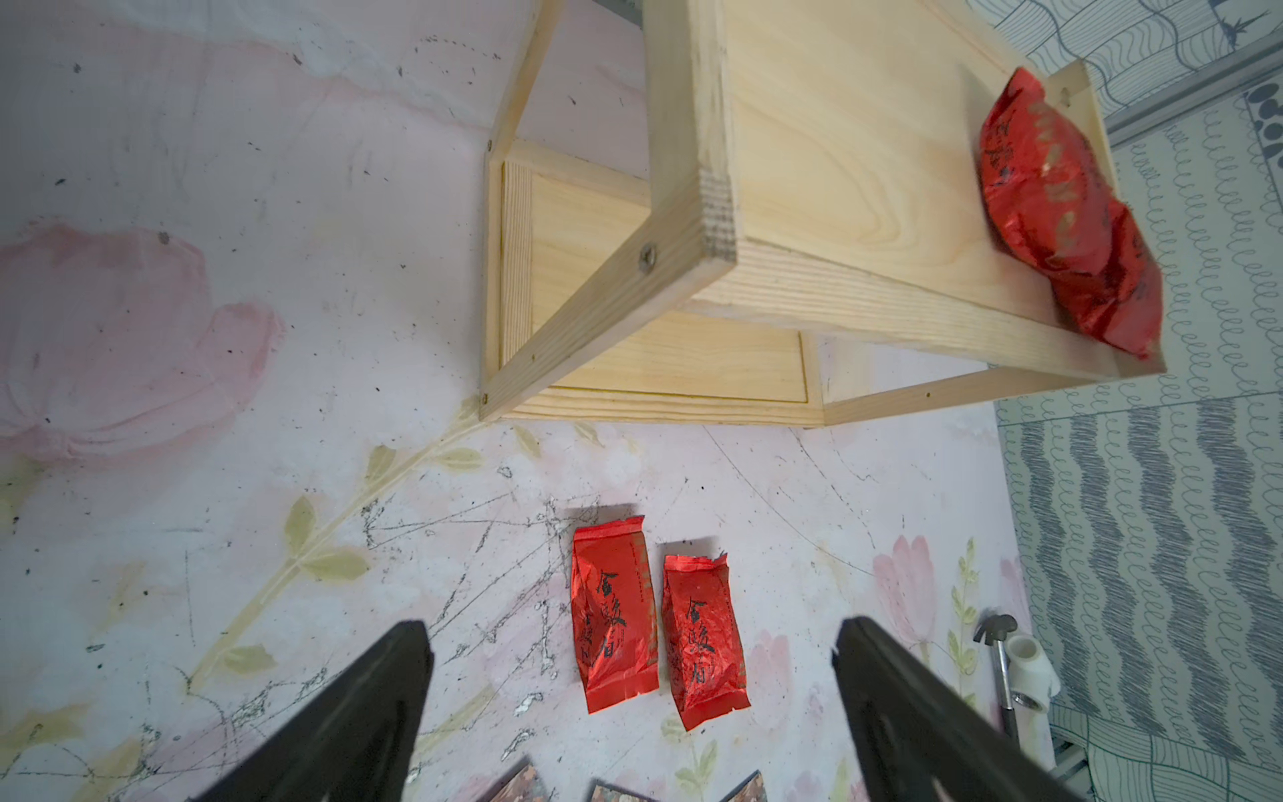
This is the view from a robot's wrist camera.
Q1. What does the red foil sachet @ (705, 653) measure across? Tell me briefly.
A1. roughly 0.050 m

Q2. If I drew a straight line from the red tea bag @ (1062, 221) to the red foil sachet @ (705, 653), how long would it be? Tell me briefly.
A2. ~0.287 m

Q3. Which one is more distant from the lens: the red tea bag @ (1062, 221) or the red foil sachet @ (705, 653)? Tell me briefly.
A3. My answer is the red foil sachet.

